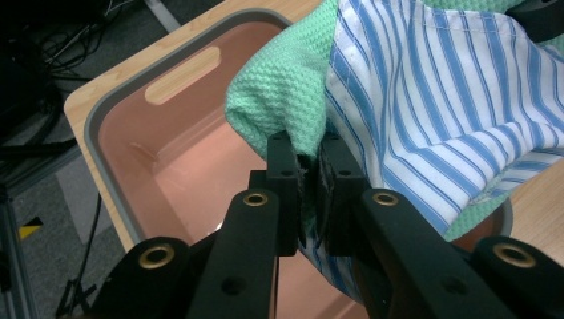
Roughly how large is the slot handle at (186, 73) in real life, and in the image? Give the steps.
Real size: about 8.3 cm
Opposite edges: (148, 100), (220, 50)
Apparent size = sqrt((220 - 148)^2 + (100 - 50)^2) = 88 px
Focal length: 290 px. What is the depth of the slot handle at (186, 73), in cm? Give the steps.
Depth = focal length * real size / apparent size = 290 * 8.3 / 88 = 27.4 cm
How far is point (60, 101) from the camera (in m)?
1.37
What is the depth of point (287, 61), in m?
0.10
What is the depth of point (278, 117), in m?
0.10
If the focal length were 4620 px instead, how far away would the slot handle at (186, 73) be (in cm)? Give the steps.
Depth = focal length * real size / apparent size = 4620 * 8.3 / 88 = 435.8 cm
